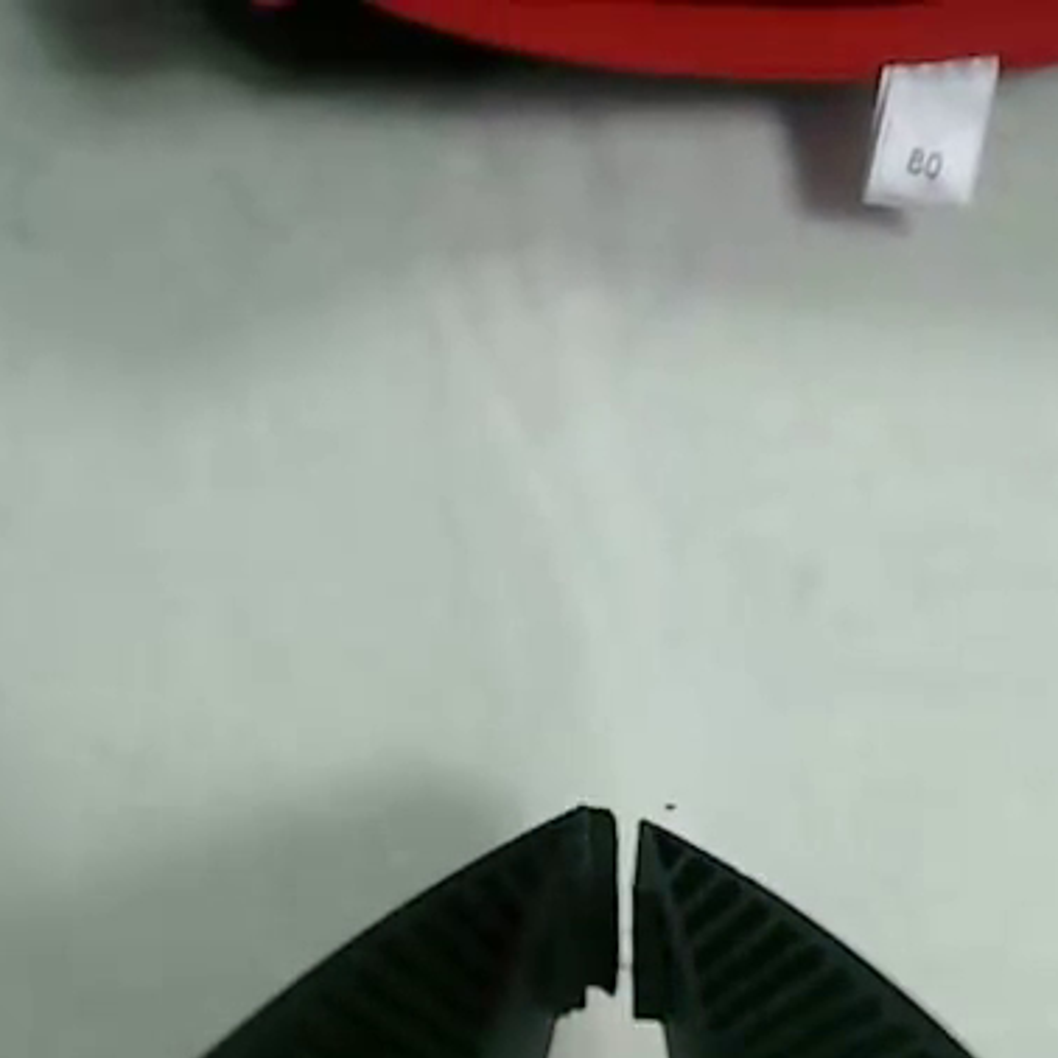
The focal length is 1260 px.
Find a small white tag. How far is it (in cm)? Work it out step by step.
Location: (925, 135)
Edge pixels: (871, 124), (984, 139)
Size in the image = sqrt((984 - 871)**2 + (139 - 124)**2) = 114 px
Actual size ~ 1.5 cm
Depth = focal length * actual size / size in the image = 1260 * 1.5 / 114 = 16.6 cm
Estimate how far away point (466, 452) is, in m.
0.147
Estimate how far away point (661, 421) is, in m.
0.153
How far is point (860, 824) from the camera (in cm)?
15.0
